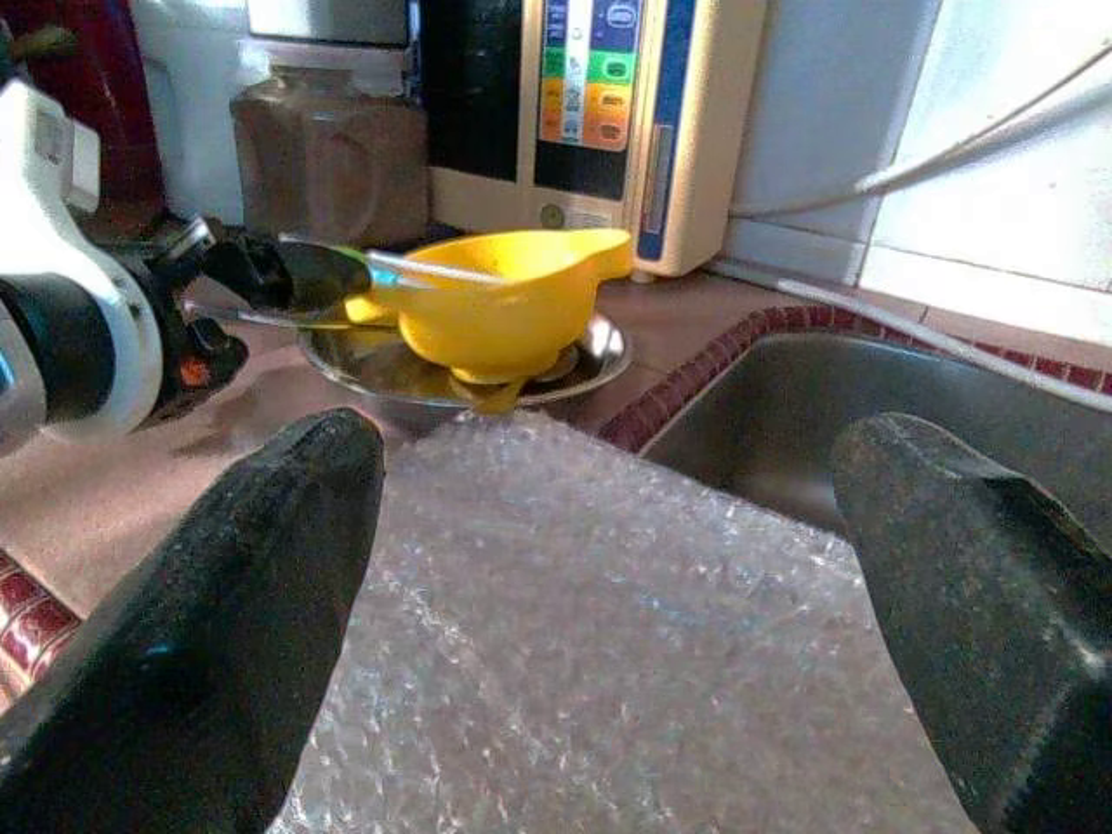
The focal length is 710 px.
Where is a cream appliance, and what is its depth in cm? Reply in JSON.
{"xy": [581, 112], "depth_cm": 46.2}
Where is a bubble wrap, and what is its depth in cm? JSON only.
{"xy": [596, 643], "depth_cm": 17.8}
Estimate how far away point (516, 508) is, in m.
0.216
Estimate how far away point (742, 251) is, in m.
0.606
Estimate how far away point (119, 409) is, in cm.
22.5
